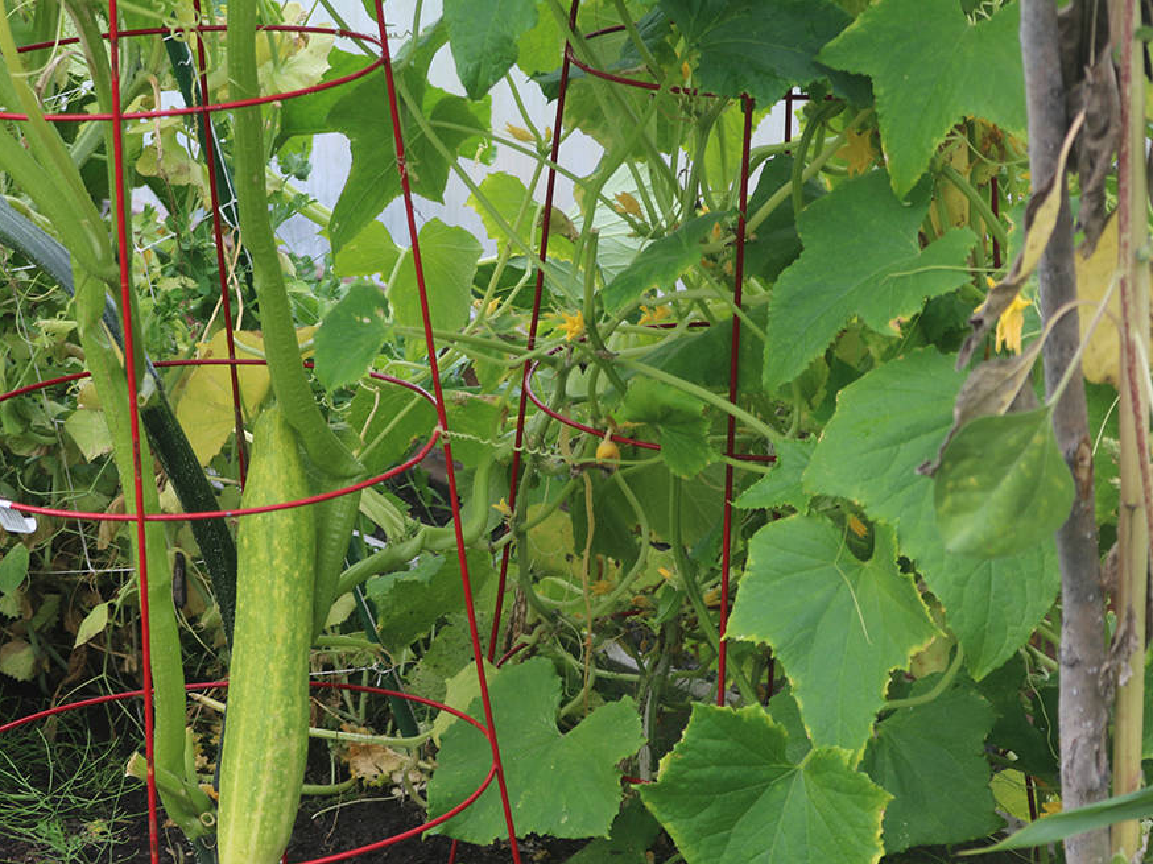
(1) Estimate the camera's range to the cucumber on vine at [269, 657]. In m, please.
Solution: roughly 1.53 m
(2) How big is the large green leaf at [905, 501] along its longest side in m?
Solution: roughly 0.17 m
(3) For this image, determine the depth of the large green leaf at [905, 501]. In m, please.
Solution: roughly 1.30 m
